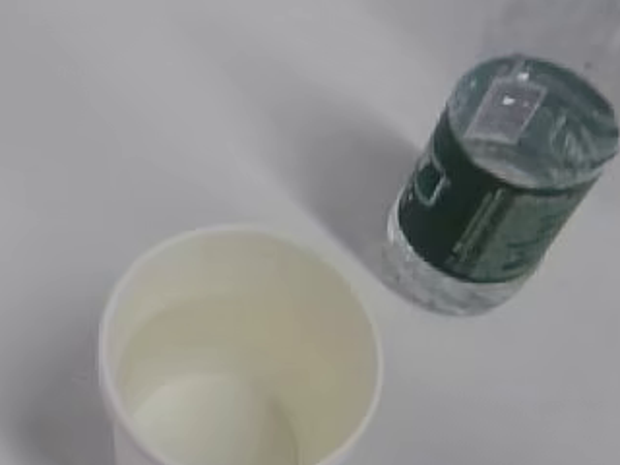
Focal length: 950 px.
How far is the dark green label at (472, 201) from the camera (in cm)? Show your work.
Real size ≈ 5.3 cm
Edges: (413, 172), (551, 241)
Size in the image = √((551 − 413)² + (241 − 172)²) = 154 px
Distance from the camera = focal length × real size ÷ size in the image = 950 × 5.3 ÷ 154 = 32.7 cm
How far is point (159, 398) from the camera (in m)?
0.30
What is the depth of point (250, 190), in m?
0.37
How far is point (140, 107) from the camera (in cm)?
38.1
